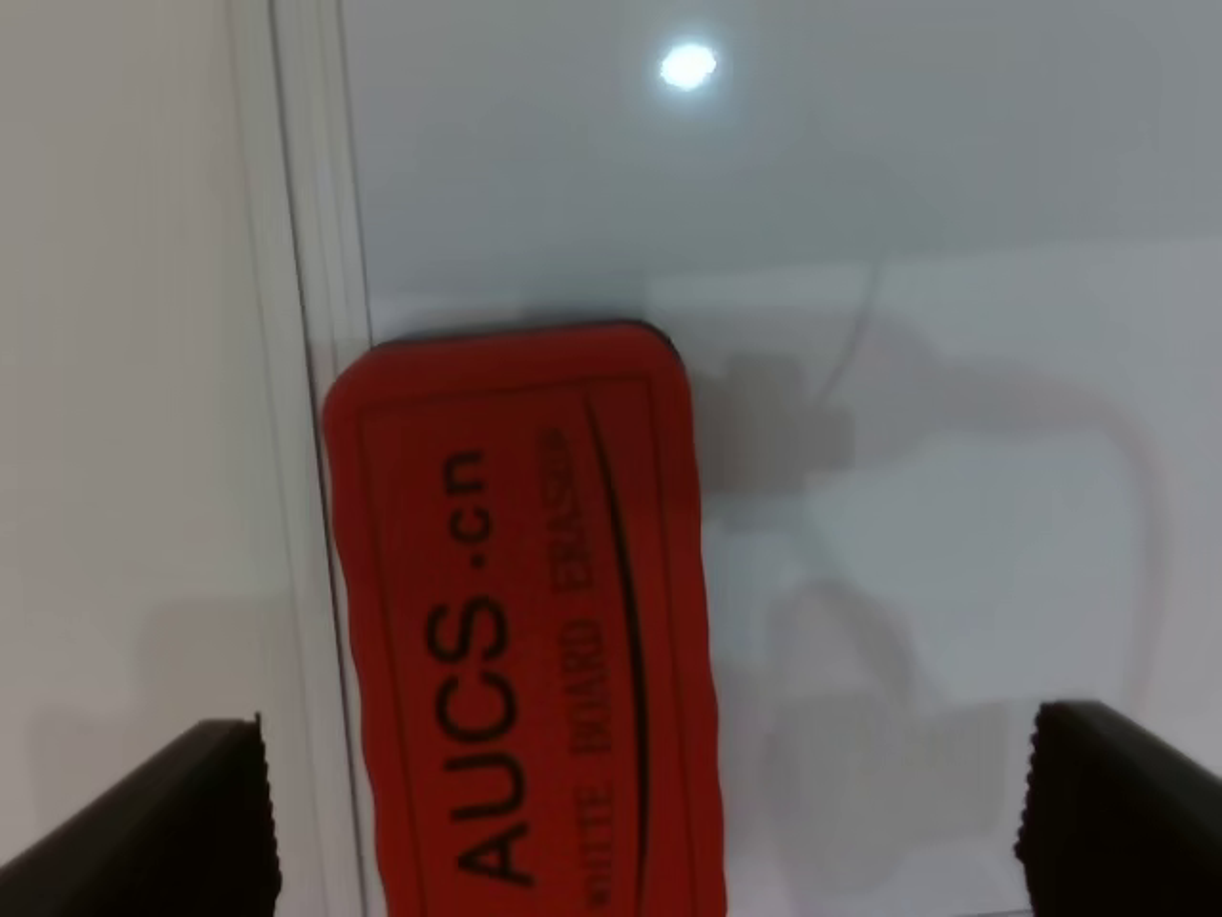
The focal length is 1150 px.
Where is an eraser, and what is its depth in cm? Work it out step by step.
Pixel: (526, 633)
Edges: (352, 642), (706, 614)
Apparent span = √((706 - 352)² + (642 - 614)²) = 355 px
True span ≈ 5.4 cm
Depth = focal length · true span / apparent span = 1150 · 5.4 / 355 = 17.5 cm
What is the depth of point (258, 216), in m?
0.18
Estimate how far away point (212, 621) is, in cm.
19.1
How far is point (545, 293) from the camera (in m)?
0.18
